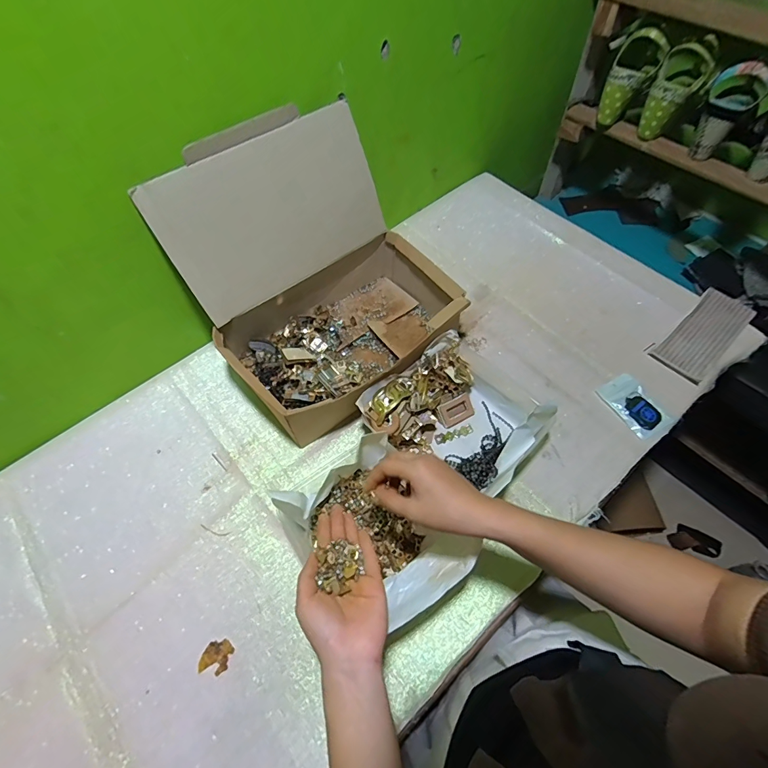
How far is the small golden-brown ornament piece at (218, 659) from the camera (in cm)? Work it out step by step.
Edge pixels: (228, 640), (214, 674)
Actual size ~ 4.4 cm
Apparent size = sqrt((228 - 214)**2 + (674 - 640)**2) = 37 px
Focal length ~ 400 px
Depth = focal length * actual size / apparent size = 400 * 4.4 / 37 = 47.6 cm
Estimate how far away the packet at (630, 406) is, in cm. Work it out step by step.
Edge pixels: (613, 379), (665, 432)
Actual size ~ 11.5 cm
Apparent size = sqrt((665 - 613)**2 + (432 - 379)**2) = 74 px
Depth = focal length * actual size / apparent size = 400 * 11.5 / 74 = 62.2 cm
